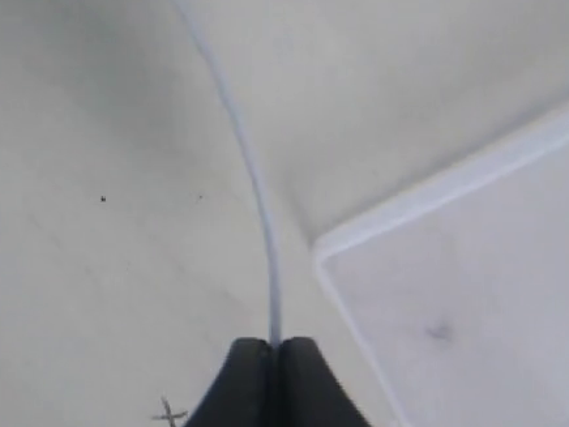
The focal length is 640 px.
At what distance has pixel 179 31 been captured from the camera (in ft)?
0.454

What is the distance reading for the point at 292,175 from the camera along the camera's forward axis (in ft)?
0.484

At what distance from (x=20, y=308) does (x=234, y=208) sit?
0.056m

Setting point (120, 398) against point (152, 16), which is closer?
point (152, 16)

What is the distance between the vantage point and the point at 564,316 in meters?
0.159

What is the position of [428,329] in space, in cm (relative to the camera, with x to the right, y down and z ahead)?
(3.5, 2.8, 15.8)

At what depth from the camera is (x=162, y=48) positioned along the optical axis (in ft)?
0.457

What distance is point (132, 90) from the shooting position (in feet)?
0.463

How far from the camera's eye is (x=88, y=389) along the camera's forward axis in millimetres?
158

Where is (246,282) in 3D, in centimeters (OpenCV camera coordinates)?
(-0.9, 1.7, 15.3)

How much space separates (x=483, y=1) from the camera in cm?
14.0

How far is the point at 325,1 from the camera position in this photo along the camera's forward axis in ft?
0.454

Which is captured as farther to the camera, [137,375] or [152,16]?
[137,375]

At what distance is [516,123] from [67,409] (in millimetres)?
127

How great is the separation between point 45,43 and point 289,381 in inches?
3.55

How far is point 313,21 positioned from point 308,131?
2.4 cm
